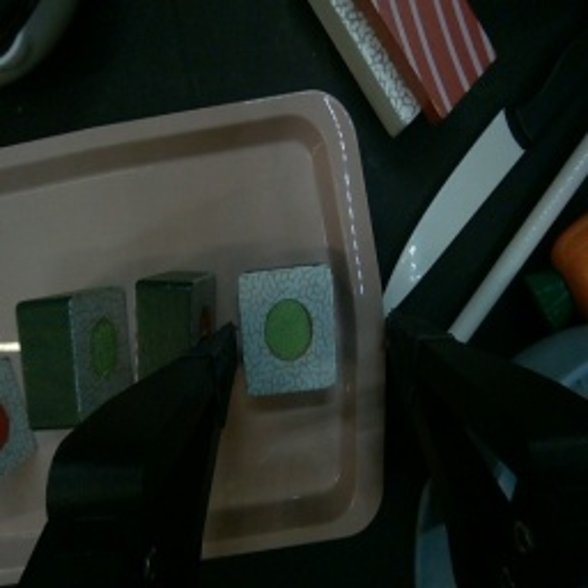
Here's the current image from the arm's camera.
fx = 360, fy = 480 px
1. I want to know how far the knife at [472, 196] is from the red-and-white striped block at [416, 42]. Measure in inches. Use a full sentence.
As the crow flies, the knife at [472, 196] to the red-and-white striped block at [416, 42] is 2.2 in.
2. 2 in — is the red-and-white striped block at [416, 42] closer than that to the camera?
no
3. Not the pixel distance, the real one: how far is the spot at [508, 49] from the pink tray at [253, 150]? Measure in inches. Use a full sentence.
Measured point to point, the spot at [508, 49] and the pink tray at [253, 150] are 4.5 in apart.
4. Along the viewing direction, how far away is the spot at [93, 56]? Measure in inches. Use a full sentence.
Seen from the camera, the spot at [93, 56] lies at a depth of 6.2 in.
